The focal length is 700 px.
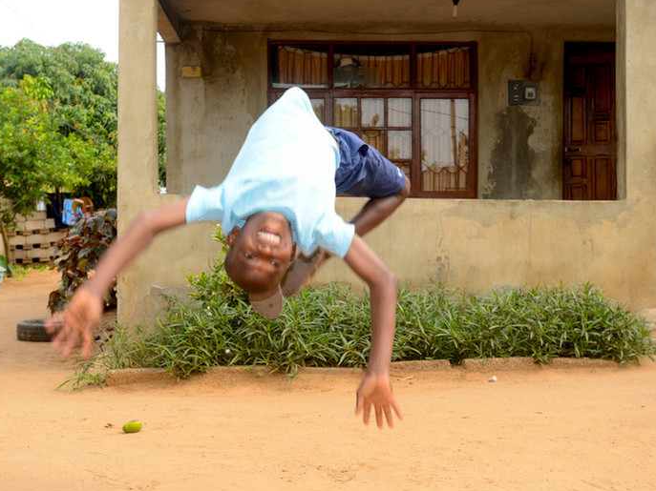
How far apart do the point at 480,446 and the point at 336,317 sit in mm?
2061

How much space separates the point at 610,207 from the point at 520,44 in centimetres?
317

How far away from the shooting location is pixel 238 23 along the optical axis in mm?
8564

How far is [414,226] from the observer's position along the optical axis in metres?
6.44

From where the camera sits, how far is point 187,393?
17.1ft

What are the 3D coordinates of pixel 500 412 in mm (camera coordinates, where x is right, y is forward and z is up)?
(1121, 4588, -1085)

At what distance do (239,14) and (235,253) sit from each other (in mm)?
6576

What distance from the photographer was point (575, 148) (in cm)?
883

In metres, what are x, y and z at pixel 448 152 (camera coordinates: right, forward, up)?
(1.51, 8.84, 1.17)

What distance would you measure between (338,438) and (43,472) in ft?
5.23

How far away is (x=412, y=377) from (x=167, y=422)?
78.9 inches

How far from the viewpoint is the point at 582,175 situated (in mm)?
8845

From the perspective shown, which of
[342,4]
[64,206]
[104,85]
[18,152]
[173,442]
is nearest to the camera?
[173,442]

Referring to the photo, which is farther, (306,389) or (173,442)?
(306,389)

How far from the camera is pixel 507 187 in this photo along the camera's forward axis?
29.0 feet

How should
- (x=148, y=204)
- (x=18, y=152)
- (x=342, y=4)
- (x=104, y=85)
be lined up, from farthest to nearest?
(x=104, y=85), (x=18, y=152), (x=342, y=4), (x=148, y=204)

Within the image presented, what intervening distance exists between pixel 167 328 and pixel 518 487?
3219 millimetres

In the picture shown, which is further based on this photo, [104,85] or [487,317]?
[104,85]

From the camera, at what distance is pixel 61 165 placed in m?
13.8

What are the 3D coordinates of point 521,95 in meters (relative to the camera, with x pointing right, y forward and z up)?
(2.41, 8.78, 1.86)

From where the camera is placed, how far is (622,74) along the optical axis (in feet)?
21.3

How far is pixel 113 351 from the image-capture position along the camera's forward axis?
5.74 meters

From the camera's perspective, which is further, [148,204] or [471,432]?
[148,204]
